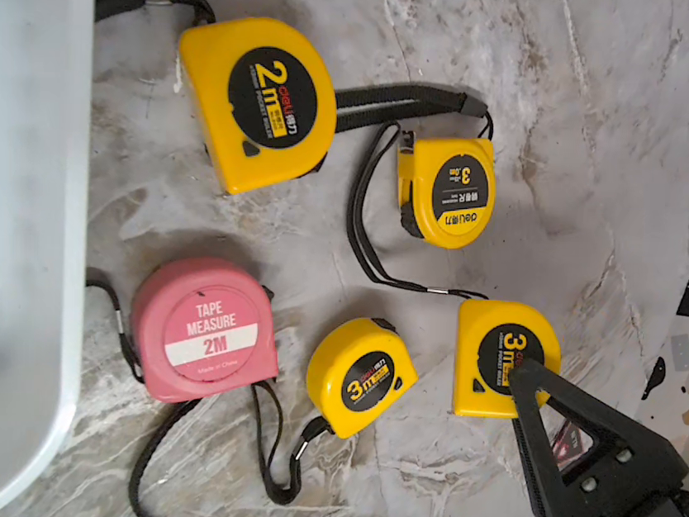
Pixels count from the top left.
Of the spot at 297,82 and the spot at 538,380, the spot at 297,82 is lower.
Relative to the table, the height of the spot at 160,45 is 0.0 centimeters.
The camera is 25.1 centimeters above the table.
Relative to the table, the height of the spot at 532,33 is 0.0 centimeters.
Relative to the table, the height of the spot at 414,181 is 2.3 centimeters.
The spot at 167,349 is 2.1 centimeters above the table.
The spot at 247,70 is 2.4 centimeters above the table.
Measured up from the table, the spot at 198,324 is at 2.1 centimeters.
